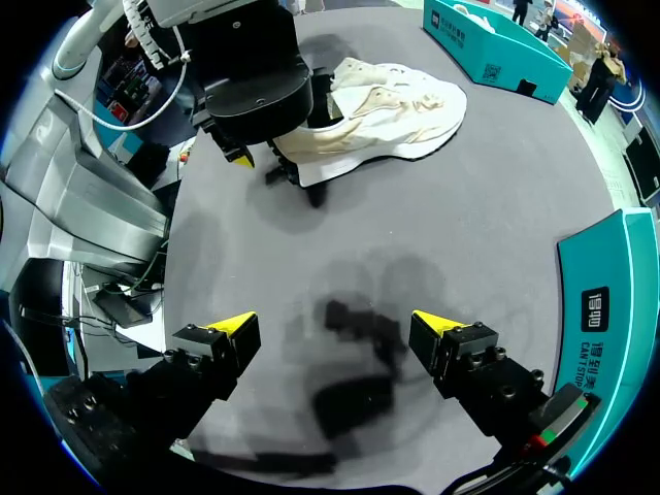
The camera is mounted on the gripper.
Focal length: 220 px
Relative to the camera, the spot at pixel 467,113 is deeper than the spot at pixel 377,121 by 0.072 meters.
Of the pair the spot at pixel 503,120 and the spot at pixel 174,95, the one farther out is the spot at pixel 174,95.
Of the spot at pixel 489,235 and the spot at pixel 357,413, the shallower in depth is the spot at pixel 357,413.
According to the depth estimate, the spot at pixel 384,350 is 0.210 meters from the camera.
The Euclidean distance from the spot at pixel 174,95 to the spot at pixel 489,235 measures 0.693 meters.
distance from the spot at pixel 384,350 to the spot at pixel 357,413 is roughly 0.087 meters
